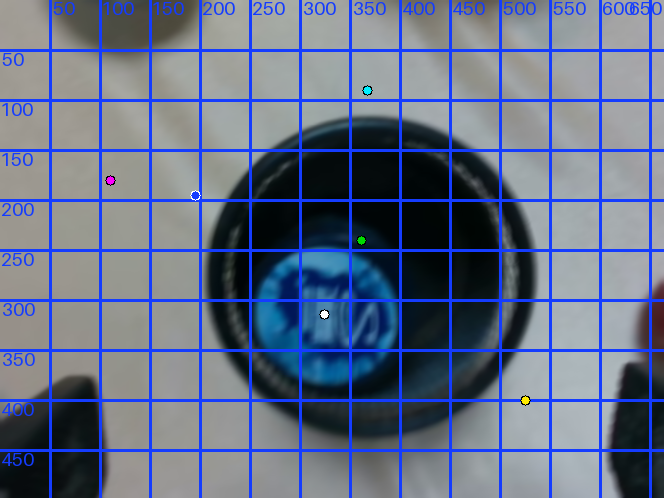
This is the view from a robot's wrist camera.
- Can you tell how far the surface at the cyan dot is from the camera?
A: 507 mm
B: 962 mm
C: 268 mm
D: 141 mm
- C
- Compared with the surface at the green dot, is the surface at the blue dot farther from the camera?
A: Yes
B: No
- A
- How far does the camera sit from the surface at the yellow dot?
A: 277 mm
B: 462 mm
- A
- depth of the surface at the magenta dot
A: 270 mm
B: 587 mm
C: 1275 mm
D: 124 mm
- A
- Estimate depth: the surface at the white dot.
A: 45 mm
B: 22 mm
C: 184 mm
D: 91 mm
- C
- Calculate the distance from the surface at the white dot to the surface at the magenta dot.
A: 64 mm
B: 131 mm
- B
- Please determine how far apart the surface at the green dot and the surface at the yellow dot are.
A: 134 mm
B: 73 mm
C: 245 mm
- A
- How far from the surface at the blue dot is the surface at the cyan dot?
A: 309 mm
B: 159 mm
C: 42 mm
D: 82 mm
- D
